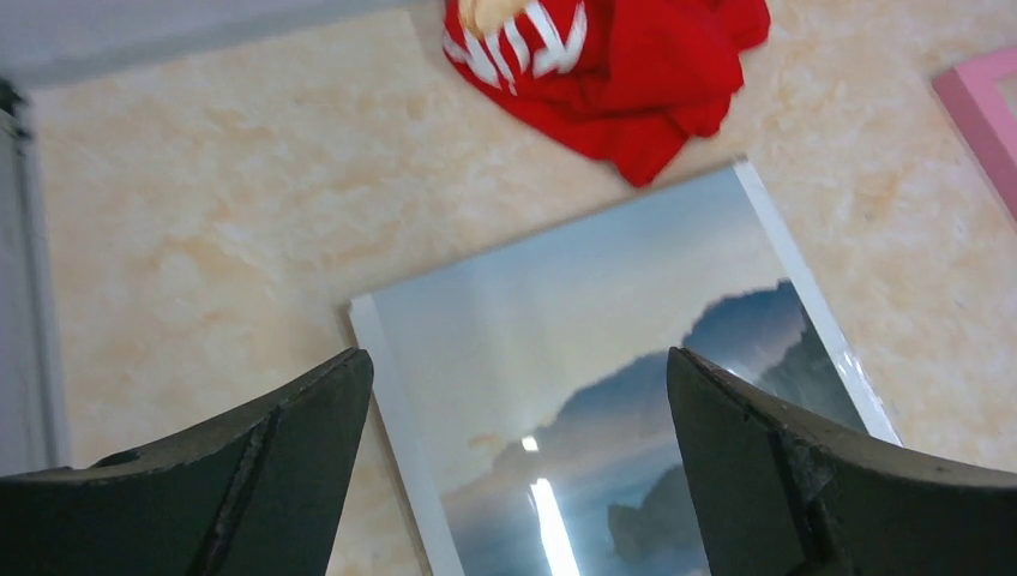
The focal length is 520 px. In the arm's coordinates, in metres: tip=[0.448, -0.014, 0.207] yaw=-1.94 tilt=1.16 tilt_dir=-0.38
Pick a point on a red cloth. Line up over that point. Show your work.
Red cloth: pixel (623, 101)
Going straight down, the gripper lands at: (513, 403)
Error right in the image: about 0.068 m
Error up in the image: about 0.178 m
Image right, in the arm's axes = (cos(yaw), sin(yaw)) = (cos(-1.94), sin(-1.94)) = (-0.361, -0.933)
Image up, in the arm's axes = (-sin(yaw), cos(yaw)) = (0.933, -0.361)
Move = error right * image right + error up * image up = 0.068 * (-0.361, -0.933) + 0.178 * (0.933, -0.361) = (0.142, -0.128) m
Target = tip + move = (0.448, -0.014) + (0.142, -0.128) = (0.590, -0.142) m
Distance to move = sqrt(0.142^2 + (-0.128)^2) = 0.191 m
Already lined up (within 0.02 m)? 0.191 >= 0.02, so no
